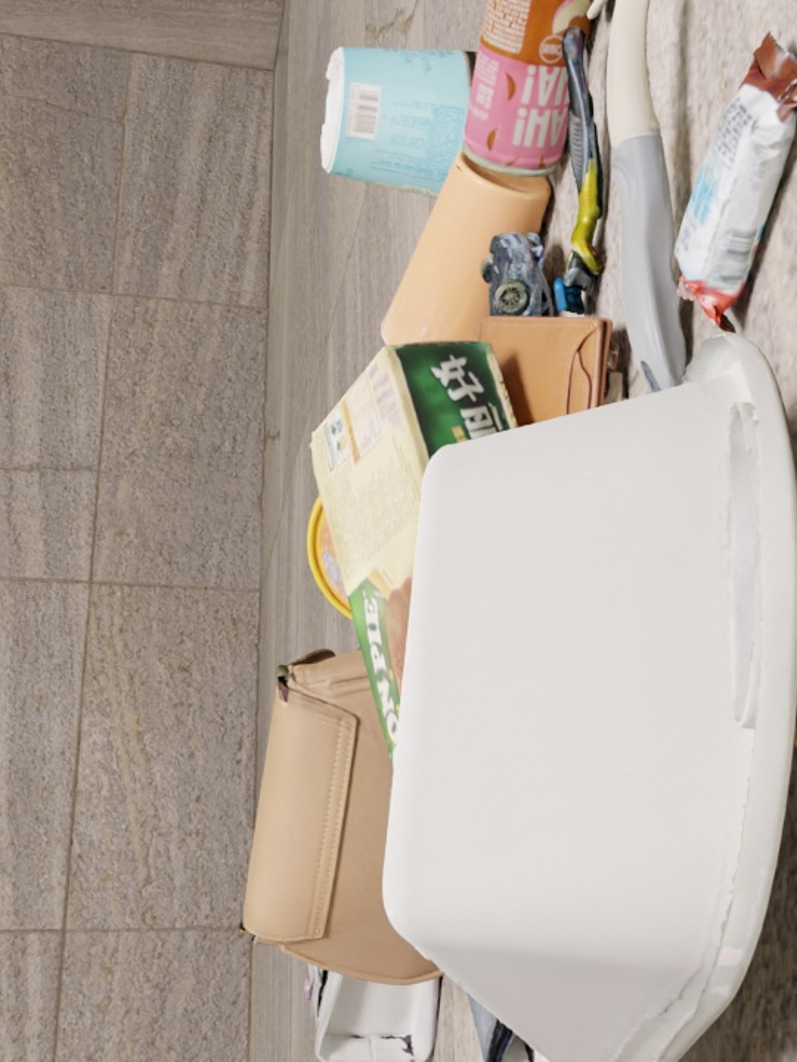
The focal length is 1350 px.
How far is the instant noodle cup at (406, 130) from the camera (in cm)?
88.9
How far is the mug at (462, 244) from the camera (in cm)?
81.4
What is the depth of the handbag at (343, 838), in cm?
80.9
